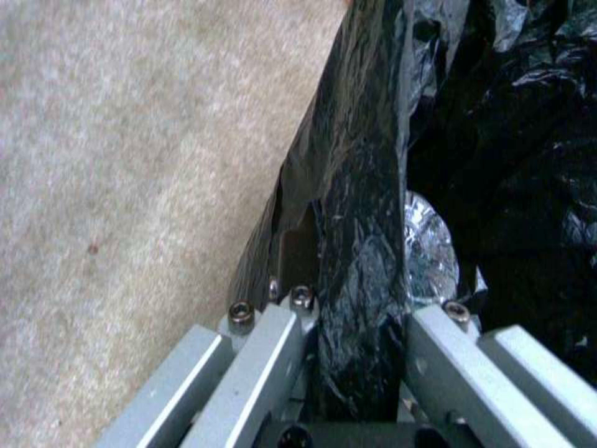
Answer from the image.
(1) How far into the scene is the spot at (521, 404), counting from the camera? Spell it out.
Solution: Six centimetres.
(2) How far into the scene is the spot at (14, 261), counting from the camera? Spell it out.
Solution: Twenty-seven centimetres.
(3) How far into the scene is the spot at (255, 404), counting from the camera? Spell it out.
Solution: Six centimetres.
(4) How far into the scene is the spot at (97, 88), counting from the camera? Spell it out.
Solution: Thirty-two centimetres.
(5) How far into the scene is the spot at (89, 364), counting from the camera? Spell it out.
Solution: Twenty-seven centimetres.
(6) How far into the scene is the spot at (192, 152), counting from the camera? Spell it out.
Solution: Thirty-five centimetres.
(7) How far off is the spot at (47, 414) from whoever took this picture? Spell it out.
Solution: Twenty-six centimetres.
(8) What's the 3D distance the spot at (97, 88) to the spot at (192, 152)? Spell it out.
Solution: Eleven centimetres.
